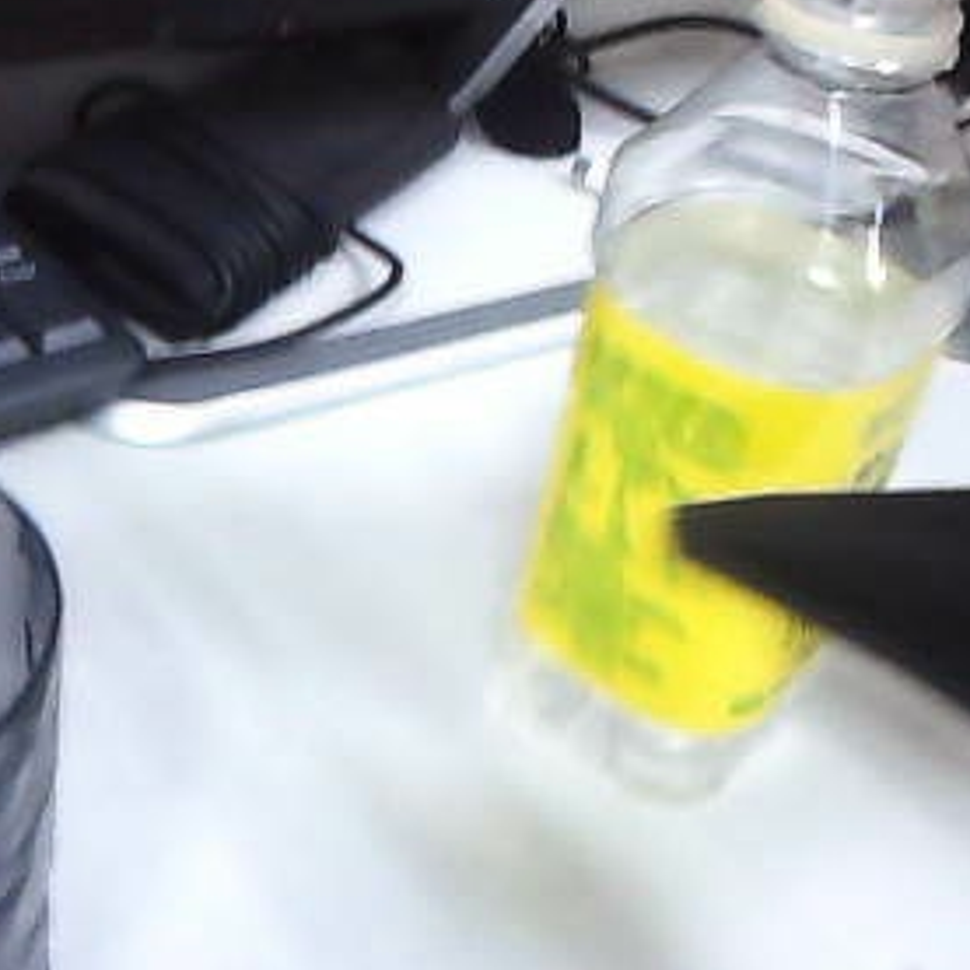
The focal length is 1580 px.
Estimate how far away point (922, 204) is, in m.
0.247
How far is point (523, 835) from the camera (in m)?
0.307
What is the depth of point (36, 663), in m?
0.199
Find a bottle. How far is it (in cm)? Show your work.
Pixel: (789, 239)
Opposite edges: (596, 260), (915, 403)
Apparent span = √((915 − 596)² + (403 − 260)²) = 350 px
Actual span ≈ 5.7 cm
Distance from the camera = focal length × actual span ÷ apparent span = 1580 × 5.7 ÷ 350 = 25.7 cm
